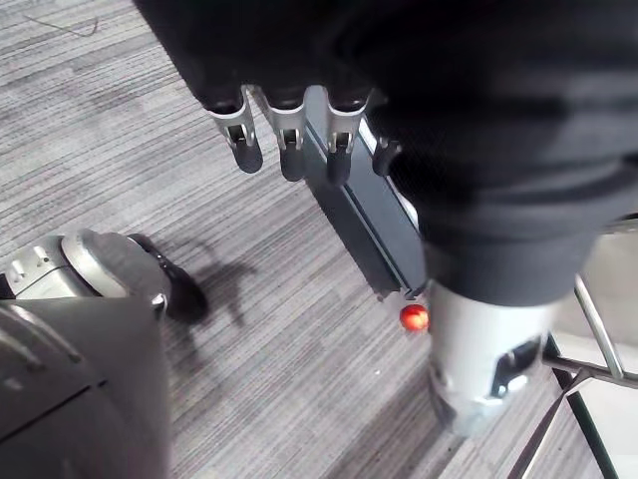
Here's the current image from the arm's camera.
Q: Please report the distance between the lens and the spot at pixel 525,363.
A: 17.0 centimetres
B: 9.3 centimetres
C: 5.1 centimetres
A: B
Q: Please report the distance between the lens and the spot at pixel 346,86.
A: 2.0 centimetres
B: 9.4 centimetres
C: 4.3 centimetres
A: B
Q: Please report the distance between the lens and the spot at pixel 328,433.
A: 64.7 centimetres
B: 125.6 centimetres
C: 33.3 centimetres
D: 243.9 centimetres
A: A
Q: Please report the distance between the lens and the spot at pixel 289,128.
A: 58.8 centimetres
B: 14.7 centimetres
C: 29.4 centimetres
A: B
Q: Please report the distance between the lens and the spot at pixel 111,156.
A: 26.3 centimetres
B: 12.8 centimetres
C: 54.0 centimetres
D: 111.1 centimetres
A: C
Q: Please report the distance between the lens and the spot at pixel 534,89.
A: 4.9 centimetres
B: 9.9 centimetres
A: A
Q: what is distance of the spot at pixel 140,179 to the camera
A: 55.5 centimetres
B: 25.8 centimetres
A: A
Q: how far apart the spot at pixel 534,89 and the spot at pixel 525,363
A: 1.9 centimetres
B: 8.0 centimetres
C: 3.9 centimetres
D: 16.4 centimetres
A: B
